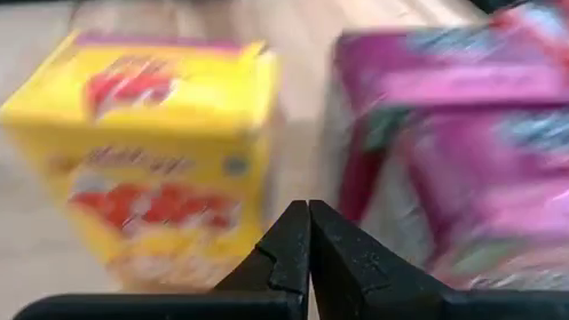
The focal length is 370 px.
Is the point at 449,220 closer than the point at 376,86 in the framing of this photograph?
Yes

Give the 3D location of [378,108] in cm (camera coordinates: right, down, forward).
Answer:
(2.7, -1.5, 10.8)

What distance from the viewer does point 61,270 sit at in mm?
197

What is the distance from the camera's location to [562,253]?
0.084 metres

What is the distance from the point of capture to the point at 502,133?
0.098 metres

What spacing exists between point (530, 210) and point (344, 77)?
0.218ft

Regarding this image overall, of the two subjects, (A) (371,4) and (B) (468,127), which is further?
(A) (371,4)

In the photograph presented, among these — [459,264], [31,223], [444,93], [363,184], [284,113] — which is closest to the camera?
[459,264]

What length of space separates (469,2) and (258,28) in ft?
1.045

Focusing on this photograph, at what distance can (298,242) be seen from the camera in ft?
0.250

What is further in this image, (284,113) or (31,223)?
(284,113)

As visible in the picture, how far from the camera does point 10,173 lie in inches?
9.22

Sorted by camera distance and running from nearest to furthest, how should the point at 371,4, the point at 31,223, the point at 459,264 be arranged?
the point at 459,264 → the point at 31,223 → the point at 371,4

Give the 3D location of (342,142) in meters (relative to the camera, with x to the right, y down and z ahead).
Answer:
(0.019, -0.006, 0.123)

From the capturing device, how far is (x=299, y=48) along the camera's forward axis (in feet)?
1.421

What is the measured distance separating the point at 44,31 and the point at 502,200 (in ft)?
1.663

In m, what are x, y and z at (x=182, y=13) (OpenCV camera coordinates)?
(-0.133, -0.191, 0.475)

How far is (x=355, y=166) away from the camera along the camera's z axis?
124 mm

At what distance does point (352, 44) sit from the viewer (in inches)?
5.09

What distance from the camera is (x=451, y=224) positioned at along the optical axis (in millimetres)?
84

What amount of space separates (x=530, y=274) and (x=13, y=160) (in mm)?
284

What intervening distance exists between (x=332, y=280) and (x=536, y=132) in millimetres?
69
